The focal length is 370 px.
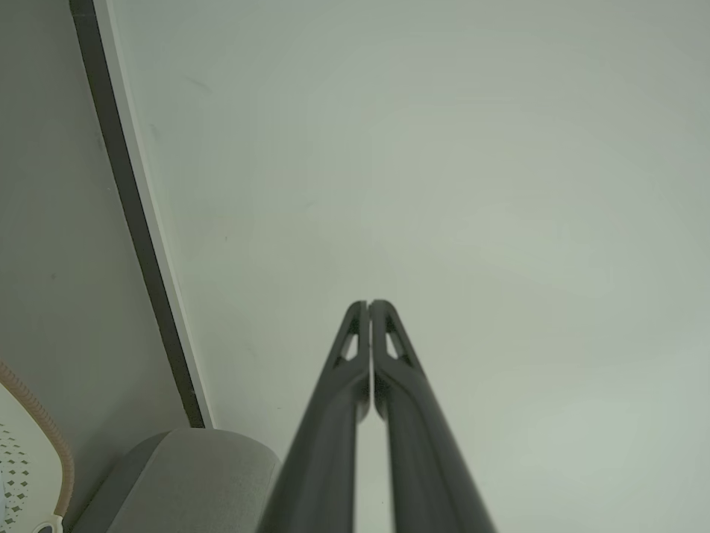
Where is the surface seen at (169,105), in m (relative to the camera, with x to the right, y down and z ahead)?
(-0.324, -0.283, 0.648)

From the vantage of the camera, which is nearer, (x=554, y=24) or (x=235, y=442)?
(x=554, y=24)

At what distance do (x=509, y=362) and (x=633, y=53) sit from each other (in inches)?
24.93

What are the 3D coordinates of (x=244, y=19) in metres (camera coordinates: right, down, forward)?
(-0.174, -0.392, 0.586)

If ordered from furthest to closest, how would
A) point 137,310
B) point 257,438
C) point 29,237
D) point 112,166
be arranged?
1. point 257,438
2. point 137,310
3. point 112,166
4. point 29,237

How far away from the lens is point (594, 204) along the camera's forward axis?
0.668m

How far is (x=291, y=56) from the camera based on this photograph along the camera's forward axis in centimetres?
60.4

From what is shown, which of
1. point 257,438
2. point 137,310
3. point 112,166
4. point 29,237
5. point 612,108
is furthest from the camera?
point 257,438

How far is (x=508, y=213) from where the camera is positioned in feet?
2.262

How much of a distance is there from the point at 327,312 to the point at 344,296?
0.057 meters

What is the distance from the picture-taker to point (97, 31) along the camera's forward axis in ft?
1.944

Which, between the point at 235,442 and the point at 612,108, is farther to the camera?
the point at 235,442

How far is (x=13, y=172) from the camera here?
0.500 m

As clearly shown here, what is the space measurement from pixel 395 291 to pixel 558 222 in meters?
0.344

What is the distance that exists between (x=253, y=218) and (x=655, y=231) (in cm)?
78.5

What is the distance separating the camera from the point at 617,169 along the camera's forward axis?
0.638 meters

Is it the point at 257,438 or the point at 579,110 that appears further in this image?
the point at 257,438

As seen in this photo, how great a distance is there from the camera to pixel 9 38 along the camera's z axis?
0.483 m

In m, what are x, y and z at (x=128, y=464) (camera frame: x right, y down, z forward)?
(-0.423, 0.371, 0.658)

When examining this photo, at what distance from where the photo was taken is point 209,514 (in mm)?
560

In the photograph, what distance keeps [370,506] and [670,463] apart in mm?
864

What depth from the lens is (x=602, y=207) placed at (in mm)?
669

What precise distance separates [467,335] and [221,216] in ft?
1.913
